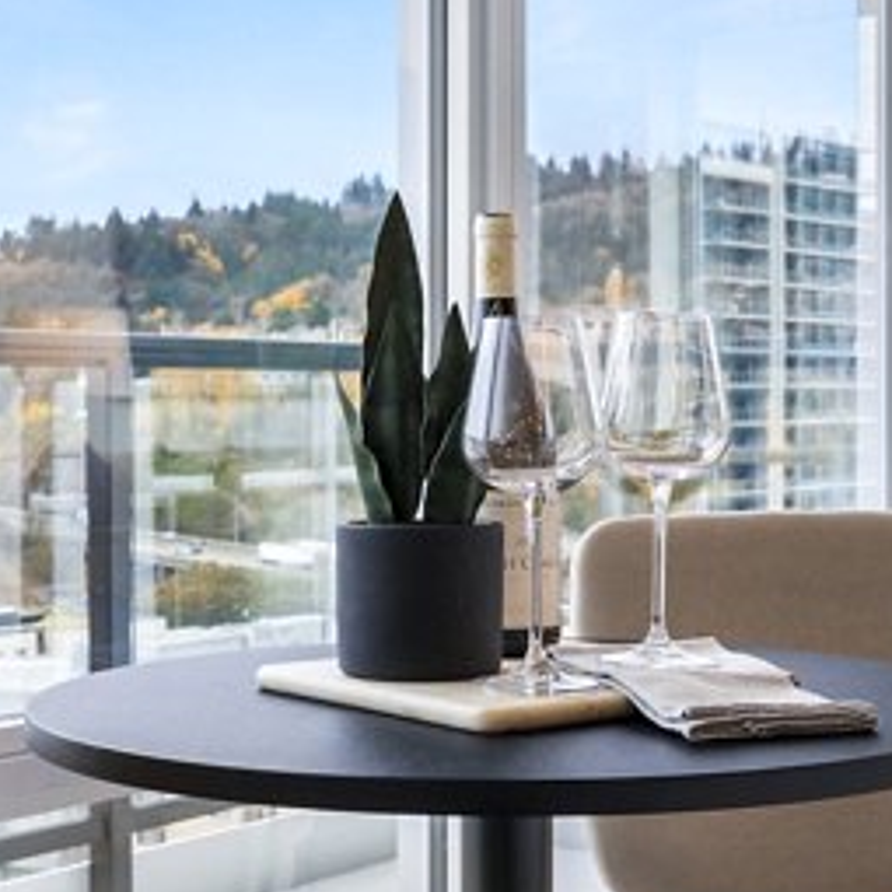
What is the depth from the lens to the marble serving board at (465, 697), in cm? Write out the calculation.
Edge pixels: (256, 678), (626, 716)
Physical size across the line of sight ≈ 23.9 cm
Apparent size = √((626 - 256)² + (716 - 678)²) = 372 px
Focal length ≈ 1810 px
Depth = focal length × physical size / apparent size = 1810 × 23.9 / 372 = 116.3 cm
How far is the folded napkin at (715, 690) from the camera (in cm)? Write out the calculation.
Edge pixels: (556, 653), (876, 726)
Physical size across the line of sight ≈ 20.1 cm
Apparent size = √((876 - 556)² + (726 - 653)²) = 328 px
Depth = focal length × physical size / apparent size = 1810 × 20.1 / 328 = 110.9 cm
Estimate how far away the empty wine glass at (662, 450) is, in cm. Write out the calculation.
Edge pixels: (664, 313), (664, 665)
Physical size across the line of sight ≈ 25.4 cm
Apparent size = 665 - 313 = 352 px
Depth = focal length × physical size / apparent size = 1810 × 25.4 / 352 = 130.6 cm
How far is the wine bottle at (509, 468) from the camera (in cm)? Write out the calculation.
Edge pixels: (475, 242), (543, 662)
Physical size across the line of sight ≈ 31.1 cm
Apparent size = √((543 - 475)² + (662 - 242)²) = 425 px
Depth = focal length × physical size / apparent size = 1810 × 31.1 / 425 = 132.4 cm
